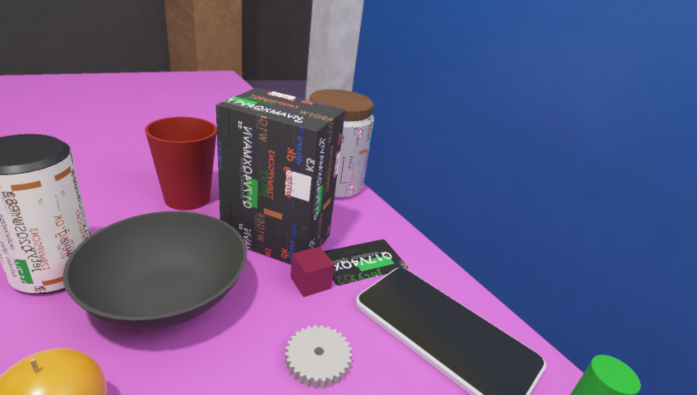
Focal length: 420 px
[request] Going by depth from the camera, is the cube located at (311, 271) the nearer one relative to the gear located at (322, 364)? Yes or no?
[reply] No
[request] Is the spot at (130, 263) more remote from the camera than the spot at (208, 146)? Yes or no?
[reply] No
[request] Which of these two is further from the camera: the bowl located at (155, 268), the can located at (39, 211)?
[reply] The bowl
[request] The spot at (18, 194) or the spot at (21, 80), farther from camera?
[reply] The spot at (21, 80)
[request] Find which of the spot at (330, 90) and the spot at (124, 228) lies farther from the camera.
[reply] The spot at (330, 90)
